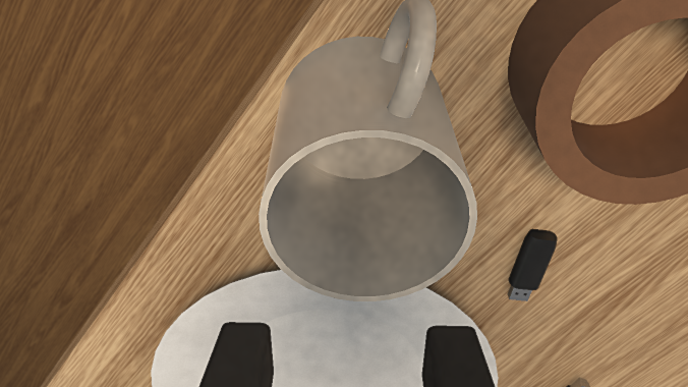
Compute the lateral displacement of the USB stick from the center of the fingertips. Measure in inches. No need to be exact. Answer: 4 in to the right.
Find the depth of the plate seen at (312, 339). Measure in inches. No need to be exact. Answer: 15 in.
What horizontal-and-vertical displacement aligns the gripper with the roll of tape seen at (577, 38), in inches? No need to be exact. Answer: 4 in to the right and 1 in up.
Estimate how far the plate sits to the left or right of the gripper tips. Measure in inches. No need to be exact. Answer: 1 in to the left.
